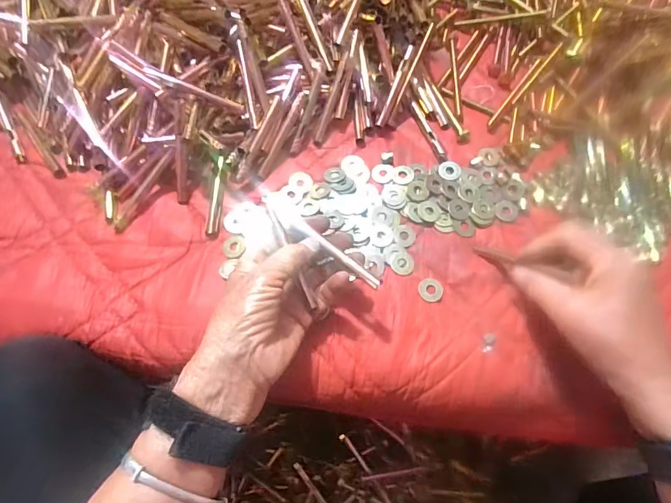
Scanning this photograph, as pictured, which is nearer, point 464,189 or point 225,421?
point 225,421

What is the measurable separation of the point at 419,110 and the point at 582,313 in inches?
10.25

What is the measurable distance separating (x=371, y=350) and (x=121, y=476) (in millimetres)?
191

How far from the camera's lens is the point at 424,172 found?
430mm

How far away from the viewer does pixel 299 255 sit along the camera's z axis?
12.67 inches

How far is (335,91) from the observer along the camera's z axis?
1.439 ft

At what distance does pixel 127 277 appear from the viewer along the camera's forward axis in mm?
379

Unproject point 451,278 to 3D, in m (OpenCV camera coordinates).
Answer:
(0.102, 0.024, 0.387)

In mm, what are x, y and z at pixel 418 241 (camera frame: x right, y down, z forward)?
(76, -9, 403)

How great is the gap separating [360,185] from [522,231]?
15.6cm

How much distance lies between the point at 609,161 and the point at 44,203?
1.789 ft

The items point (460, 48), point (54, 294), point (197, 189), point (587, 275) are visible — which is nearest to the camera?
point (587, 275)

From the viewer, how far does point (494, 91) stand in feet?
1.579

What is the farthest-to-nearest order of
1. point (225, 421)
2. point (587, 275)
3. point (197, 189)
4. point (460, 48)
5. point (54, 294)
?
point (460, 48) → point (197, 189) → point (54, 294) → point (587, 275) → point (225, 421)

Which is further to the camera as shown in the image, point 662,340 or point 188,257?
point 188,257

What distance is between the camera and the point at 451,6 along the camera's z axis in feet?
1.696

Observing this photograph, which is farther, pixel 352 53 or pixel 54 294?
pixel 352 53

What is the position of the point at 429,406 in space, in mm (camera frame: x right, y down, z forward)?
(77, 127, 358)

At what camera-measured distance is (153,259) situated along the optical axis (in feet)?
1.259

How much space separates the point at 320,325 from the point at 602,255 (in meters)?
0.216

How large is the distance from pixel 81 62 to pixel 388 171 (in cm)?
30.7

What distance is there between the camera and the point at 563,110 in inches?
18.47

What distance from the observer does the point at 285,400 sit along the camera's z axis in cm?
35.8
